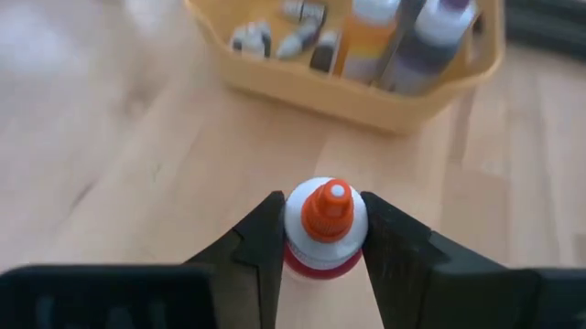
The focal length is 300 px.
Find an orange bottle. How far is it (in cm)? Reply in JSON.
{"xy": [369, 27], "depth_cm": 17.5}
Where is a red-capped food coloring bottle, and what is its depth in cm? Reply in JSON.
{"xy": [326, 219], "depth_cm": 8.2}
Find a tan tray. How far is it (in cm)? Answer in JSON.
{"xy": [284, 80], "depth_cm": 20.8}
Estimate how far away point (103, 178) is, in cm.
20.4
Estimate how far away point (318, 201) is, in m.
0.08
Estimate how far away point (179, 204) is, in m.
0.20
